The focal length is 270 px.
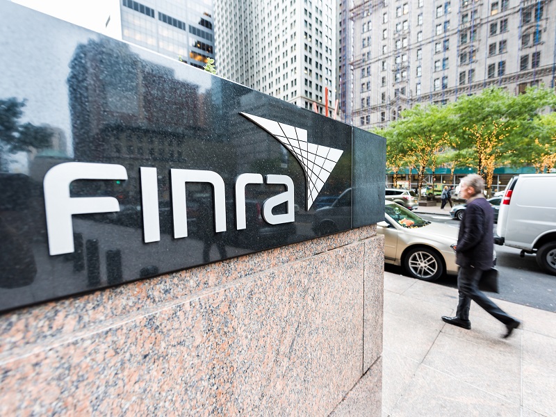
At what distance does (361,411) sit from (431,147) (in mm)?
25542

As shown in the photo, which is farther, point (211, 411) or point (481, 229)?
point (481, 229)

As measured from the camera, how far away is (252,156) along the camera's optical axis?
1.25 m

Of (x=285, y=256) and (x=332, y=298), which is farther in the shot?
(x=332, y=298)

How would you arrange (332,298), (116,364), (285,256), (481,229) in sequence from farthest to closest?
1. (481,229)
2. (332,298)
3. (285,256)
4. (116,364)

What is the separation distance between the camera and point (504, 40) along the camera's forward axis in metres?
40.7

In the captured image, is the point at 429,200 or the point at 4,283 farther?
the point at 429,200

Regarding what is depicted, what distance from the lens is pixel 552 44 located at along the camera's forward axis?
3666 centimetres

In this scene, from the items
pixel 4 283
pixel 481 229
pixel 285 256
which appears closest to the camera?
pixel 4 283

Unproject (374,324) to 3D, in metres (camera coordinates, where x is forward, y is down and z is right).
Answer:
(2.38, 1.02, 0.86)

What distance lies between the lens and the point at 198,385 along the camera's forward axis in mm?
1090

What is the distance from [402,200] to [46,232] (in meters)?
20.2

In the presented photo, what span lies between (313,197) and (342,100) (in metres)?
72.1

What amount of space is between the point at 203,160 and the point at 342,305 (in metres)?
1.44

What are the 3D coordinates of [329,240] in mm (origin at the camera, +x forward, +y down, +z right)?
(1821, 214, 346)

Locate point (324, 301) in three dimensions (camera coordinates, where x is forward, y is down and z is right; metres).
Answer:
(1.74, 0.60, 0.30)

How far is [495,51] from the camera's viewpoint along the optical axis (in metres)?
41.4

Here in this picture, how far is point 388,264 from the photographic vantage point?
6965 mm

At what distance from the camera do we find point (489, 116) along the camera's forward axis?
18.0m

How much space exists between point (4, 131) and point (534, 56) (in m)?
57.2

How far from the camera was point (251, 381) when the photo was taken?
4.30ft

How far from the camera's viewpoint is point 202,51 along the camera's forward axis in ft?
218

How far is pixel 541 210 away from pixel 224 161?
27.2 ft
